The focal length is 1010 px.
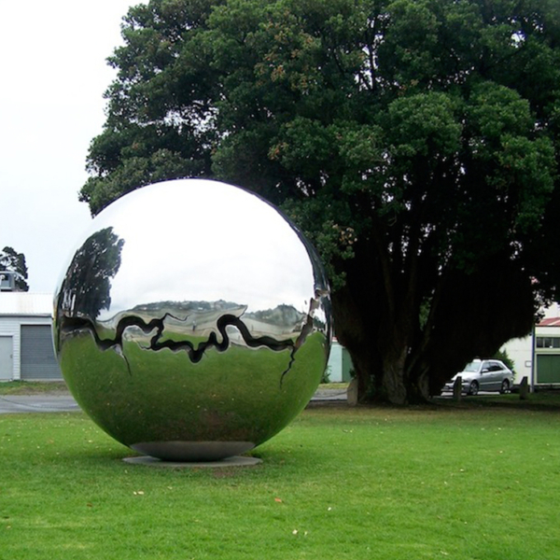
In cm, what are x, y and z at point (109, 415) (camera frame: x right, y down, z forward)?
(-204, 163, 1216)

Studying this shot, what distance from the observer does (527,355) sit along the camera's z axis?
177 ft

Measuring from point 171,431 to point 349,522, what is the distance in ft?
10.8

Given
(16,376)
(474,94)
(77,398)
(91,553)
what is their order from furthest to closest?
(16,376) > (474,94) > (77,398) > (91,553)

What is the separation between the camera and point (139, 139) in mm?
29750

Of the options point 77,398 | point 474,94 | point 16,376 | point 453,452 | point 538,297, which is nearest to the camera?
point 77,398

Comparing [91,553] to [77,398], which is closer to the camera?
[91,553]

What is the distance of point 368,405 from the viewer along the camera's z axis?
94.6ft

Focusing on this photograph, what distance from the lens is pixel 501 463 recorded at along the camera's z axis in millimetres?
14133

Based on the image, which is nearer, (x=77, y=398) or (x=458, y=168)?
(x=77, y=398)

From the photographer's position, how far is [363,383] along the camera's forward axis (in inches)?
1180

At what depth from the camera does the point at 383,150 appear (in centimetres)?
2388

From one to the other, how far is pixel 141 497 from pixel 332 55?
57.8 ft

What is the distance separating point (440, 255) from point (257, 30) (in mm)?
7692

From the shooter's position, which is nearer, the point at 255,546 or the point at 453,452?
the point at 255,546

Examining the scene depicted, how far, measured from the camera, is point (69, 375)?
12.5 m

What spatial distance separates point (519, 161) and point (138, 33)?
13240 millimetres

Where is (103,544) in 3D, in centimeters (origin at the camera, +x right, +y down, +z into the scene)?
(-145, 216, 829)

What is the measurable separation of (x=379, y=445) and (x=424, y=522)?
6828mm

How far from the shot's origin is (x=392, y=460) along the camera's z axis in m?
14.2

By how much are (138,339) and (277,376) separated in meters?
1.71

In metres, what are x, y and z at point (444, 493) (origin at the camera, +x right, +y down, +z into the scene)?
(1.82, 2.35, 11.19)

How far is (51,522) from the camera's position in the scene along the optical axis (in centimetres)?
917
